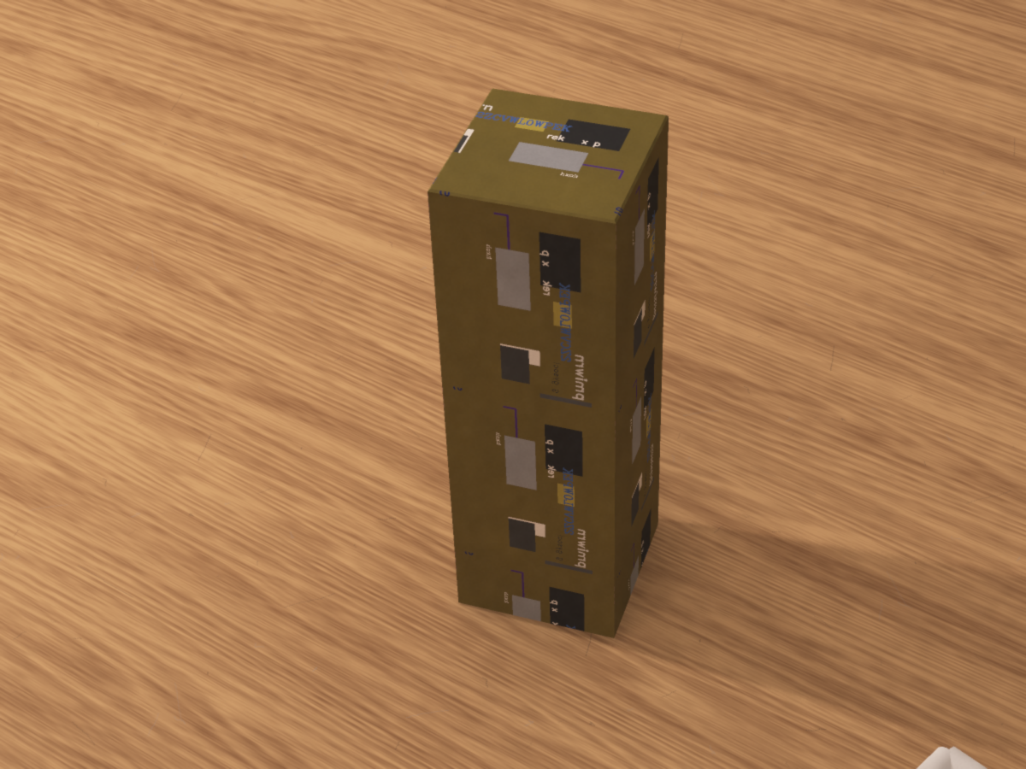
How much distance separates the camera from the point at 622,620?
2.532 ft

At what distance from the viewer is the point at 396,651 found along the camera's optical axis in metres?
0.76

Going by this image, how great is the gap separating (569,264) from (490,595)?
0.596ft

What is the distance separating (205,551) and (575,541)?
0.17 metres

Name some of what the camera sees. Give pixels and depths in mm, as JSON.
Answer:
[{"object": "box", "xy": [552, 353], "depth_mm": 674}]

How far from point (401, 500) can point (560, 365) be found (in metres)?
0.18

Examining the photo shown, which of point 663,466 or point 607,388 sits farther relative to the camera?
point 663,466

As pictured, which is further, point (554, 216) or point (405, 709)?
point (405, 709)

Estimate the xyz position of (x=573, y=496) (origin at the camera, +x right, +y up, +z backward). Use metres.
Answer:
(0.023, -0.043, -0.718)

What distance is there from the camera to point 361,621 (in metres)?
0.78

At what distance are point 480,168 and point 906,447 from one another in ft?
0.94

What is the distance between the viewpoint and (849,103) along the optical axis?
41.55 inches

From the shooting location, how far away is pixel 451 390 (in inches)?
27.67

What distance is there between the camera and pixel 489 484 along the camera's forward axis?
72.9cm

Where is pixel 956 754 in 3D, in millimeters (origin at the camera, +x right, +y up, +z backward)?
(145, -121, -617)

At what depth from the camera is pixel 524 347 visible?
26.63 inches

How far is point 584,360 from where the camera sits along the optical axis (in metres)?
0.67
